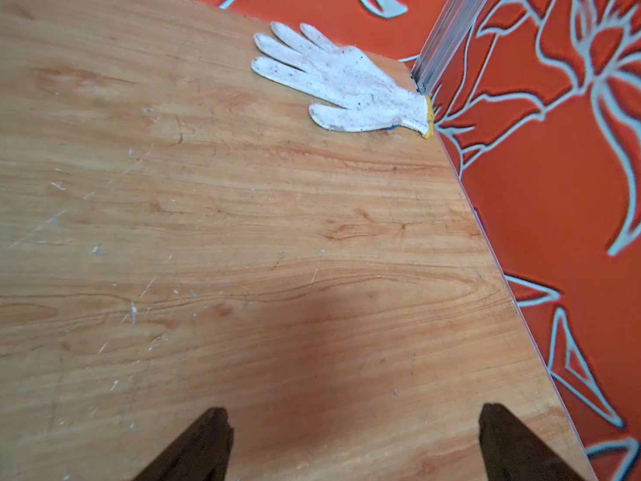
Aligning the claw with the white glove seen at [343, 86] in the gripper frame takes 17 mm to the left and 99 mm up.
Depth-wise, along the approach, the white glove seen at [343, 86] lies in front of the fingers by 330 mm.
